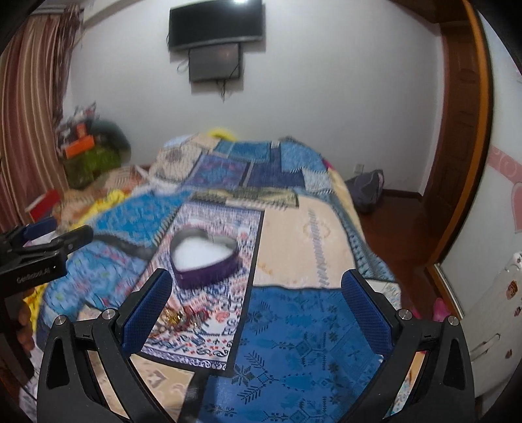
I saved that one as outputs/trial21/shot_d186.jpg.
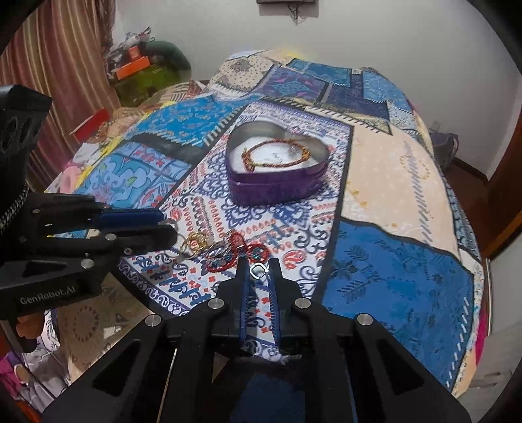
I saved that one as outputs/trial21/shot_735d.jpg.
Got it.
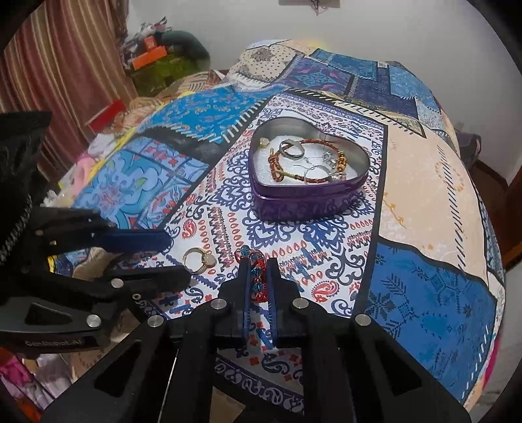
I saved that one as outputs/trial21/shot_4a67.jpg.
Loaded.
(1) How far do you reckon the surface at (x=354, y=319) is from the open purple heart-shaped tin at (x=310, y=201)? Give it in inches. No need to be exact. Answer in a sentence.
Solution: Going straight from the surface at (x=354, y=319) to the open purple heart-shaped tin at (x=310, y=201) covers 3 inches.
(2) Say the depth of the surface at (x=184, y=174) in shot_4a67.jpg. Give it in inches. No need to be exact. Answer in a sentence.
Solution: The distance between the lens and the surface at (x=184, y=174) in shot_4a67.jpg is 8 inches.
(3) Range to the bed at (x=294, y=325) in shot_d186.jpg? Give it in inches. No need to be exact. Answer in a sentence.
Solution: The bed at (x=294, y=325) in shot_d186.jpg lies at roughly 7 inches from the camera.
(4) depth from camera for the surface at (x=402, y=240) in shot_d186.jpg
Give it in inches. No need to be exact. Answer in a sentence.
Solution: The surface at (x=402, y=240) in shot_d186.jpg sits 47 inches from the camera.
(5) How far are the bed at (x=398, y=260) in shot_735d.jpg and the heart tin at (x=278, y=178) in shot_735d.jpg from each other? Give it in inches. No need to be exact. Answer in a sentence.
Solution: The actual distance between the bed at (x=398, y=260) in shot_735d.jpg and the heart tin at (x=278, y=178) in shot_735d.jpg is close to 5 inches.
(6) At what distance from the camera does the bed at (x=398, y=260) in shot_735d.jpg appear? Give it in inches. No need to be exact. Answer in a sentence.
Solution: The camera sees the bed at (x=398, y=260) in shot_735d.jpg at a depth of 5 inches.
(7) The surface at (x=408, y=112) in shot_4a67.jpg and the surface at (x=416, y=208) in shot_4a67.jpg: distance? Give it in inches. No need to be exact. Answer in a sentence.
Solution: The estimated distance from the surface at (x=416, y=208) in shot_4a67.jpg to the surface at (x=408, y=112) in shot_4a67.jpg is 17 inches.
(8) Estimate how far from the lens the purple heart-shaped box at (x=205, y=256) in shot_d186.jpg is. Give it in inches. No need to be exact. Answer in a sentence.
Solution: The distance between the lens and the purple heart-shaped box at (x=205, y=256) in shot_d186.jpg is 11 inches.
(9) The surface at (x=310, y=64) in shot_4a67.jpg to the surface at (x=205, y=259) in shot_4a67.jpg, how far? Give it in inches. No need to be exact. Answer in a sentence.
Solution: In the real scene, the surface at (x=310, y=64) in shot_4a67.jpg and the surface at (x=205, y=259) in shot_4a67.jpg are separated by 26 inches, point to point.
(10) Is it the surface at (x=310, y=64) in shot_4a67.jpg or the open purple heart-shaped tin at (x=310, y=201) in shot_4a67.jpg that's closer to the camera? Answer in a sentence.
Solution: Of the two, the surface at (x=310, y=64) in shot_4a67.jpg and the open purple heart-shaped tin at (x=310, y=201) in shot_4a67.jpg, the one nearest the camera is the open purple heart-shaped tin at (x=310, y=201) in shot_4a67.jpg.
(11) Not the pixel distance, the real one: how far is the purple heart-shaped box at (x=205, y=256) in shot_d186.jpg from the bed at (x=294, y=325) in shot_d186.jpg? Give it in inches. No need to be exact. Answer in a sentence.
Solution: The 3D distance between the purple heart-shaped box at (x=205, y=256) in shot_d186.jpg and the bed at (x=294, y=325) in shot_d186.jpg comes to 6 inches.
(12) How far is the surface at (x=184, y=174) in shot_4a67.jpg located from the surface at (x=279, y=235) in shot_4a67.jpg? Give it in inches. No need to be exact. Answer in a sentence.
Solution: The direct distance between the surface at (x=184, y=174) in shot_4a67.jpg and the surface at (x=279, y=235) in shot_4a67.jpg works out to 5 inches.
